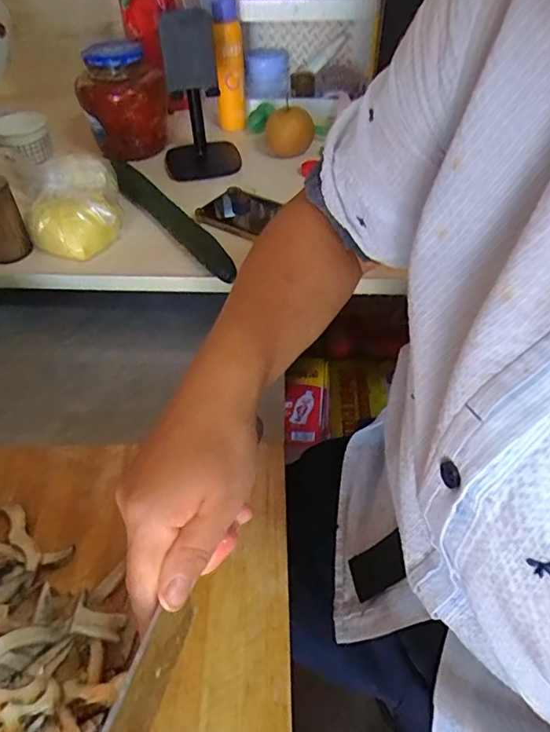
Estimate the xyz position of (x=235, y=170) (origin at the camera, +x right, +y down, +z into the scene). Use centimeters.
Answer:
(-5.7, -27.9, 70.7)

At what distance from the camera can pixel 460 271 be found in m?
0.231

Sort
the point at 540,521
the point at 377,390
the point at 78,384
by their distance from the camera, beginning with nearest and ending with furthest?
the point at 540,521 < the point at 78,384 < the point at 377,390

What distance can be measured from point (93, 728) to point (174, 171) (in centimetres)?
63.9

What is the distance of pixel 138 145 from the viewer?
728mm

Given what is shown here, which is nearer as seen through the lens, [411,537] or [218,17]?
[411,537]

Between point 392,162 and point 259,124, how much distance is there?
566 millimetres

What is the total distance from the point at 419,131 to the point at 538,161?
0.244ft

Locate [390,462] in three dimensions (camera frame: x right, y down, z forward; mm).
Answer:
(81, 68, 348)

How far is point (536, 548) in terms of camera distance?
0.606 feet

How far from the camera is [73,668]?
30.6cm

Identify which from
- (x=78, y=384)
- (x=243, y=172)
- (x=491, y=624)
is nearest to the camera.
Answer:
(x=491, y=624)

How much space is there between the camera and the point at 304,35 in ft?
2.861

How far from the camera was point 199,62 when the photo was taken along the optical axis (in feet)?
2.153

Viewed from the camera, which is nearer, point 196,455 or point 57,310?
point 196,455

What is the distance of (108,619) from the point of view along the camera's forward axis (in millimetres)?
328

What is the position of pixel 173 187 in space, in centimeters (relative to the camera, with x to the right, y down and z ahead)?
(-13.6, -23.9, 66.2)

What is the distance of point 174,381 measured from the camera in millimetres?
516

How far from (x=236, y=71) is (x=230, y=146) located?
114mm

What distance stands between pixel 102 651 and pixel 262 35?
96.1 centimetres

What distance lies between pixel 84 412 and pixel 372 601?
312 mm

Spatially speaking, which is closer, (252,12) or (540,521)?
(540,521)

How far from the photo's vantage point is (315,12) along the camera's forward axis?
0.757 metres
